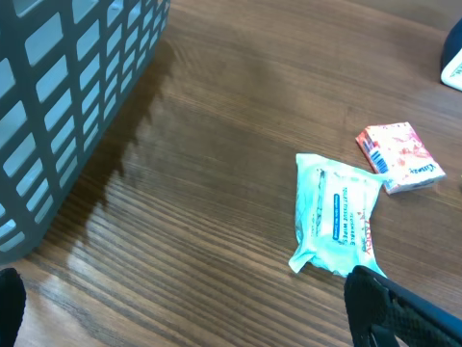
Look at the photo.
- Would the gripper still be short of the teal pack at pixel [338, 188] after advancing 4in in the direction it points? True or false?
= true
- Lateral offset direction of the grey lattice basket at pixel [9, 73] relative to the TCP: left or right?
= left
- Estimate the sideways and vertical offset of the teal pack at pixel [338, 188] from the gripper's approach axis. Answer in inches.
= right: 5.4 and down: 2.4
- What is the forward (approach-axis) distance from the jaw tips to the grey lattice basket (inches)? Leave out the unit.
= 2.4
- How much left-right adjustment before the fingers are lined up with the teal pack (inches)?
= right: 5.4
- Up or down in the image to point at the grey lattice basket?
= up
